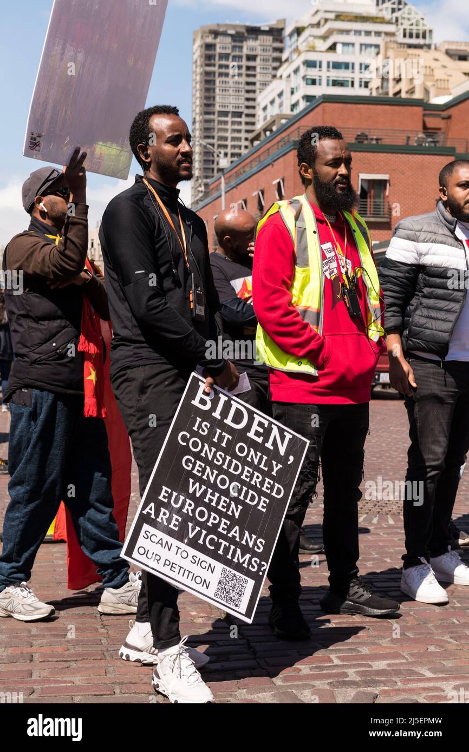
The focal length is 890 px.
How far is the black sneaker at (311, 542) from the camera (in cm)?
603.9
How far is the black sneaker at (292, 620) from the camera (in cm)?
419.1
